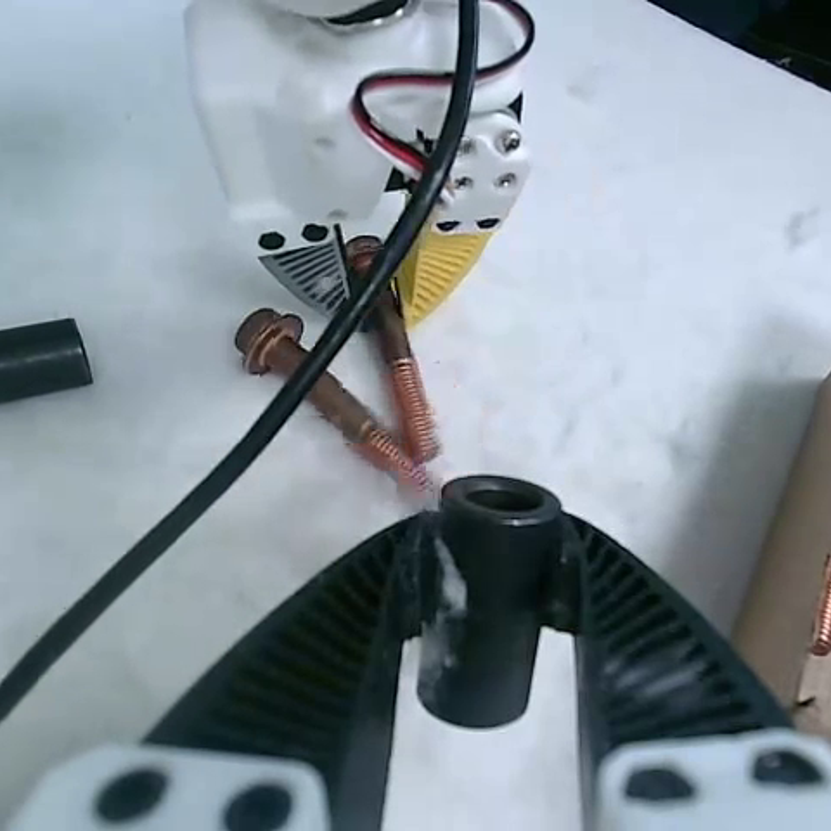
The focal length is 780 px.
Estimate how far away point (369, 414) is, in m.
0.22
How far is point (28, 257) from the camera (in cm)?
22.7
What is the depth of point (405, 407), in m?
0.21
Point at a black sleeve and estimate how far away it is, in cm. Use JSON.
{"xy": [483, 632], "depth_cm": 12.6}
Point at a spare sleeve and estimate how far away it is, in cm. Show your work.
Position in the image: (16, 362)
Endpoints: (12, 329), (24, 397)
Apparent span = √((24 − 12)² + (397 − 329)²) = 69 px
Physical span ≈ 1.7 cm
Depth = focal length × physical span / apparent span = 780 × 1.7 / 69 = 19.2 cm
